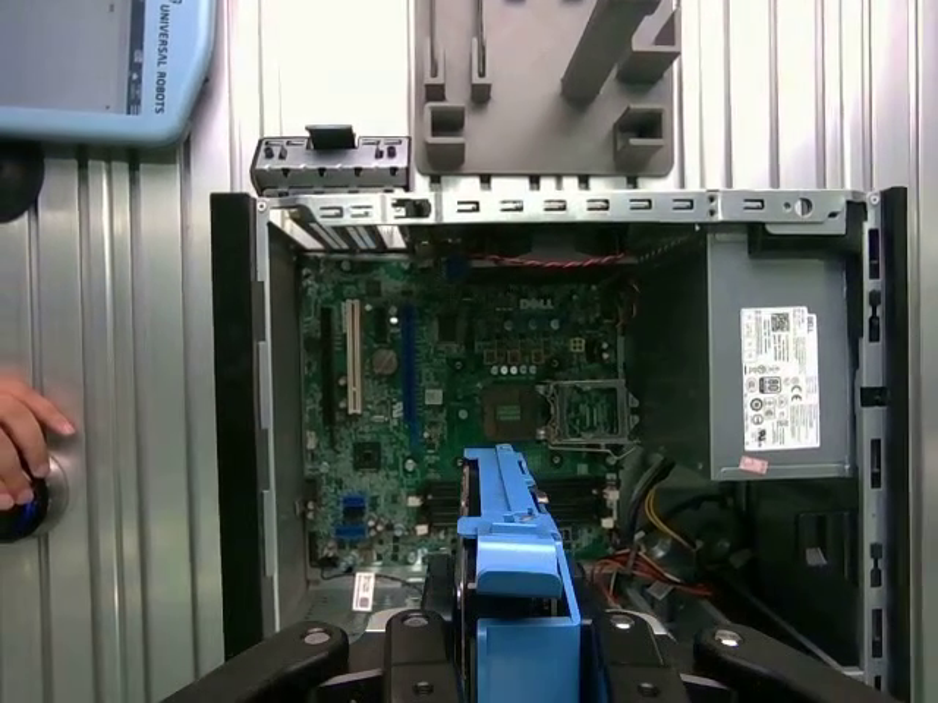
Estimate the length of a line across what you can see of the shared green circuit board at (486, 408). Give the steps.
Physical size ≈ 24.4 cm
Endpoints: (306, 413), (629, 405)
Size in pixels = √((629 - 306)² + (413 - 405)²) = 323 px
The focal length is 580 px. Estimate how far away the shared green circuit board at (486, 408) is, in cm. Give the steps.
Depth = focal length × physical size / size in pixels = 580 × 24.4 / 323 = 43.8 cm
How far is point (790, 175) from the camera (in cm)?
47.5
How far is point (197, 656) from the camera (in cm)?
46.2
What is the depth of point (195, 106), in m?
0.455
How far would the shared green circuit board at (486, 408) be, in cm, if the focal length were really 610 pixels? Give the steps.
Depth = focal length × physical size / size in pixels = 610 × 24.4 / 323 = 46.1 cm
